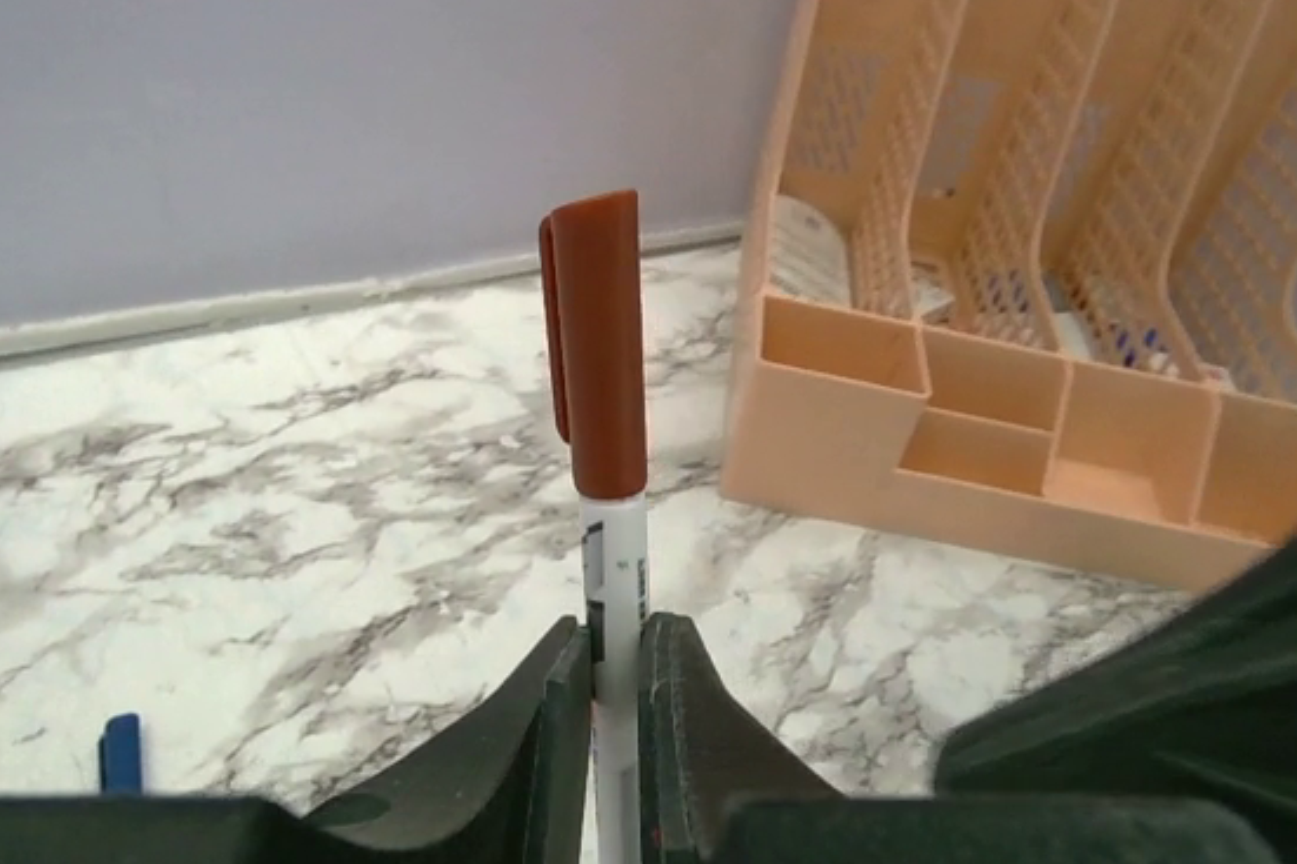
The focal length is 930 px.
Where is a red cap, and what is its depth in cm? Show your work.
Position in the image: (589, 238)
Opposite edges: (587, 197), (599, 499)
Size in pixels = √((599 - 587)² + (499 - 197)²) = 302 px
Actual size ≈ 4.1 cm
Distance = focal length × actual size / size in pixels = 930 × 4.1 / 302 = 12.6 cm
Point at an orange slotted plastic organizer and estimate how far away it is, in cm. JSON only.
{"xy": [1055, 168], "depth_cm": 54.2}
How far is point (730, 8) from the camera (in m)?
0.600
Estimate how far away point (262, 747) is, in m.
0.348
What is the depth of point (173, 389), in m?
0.480
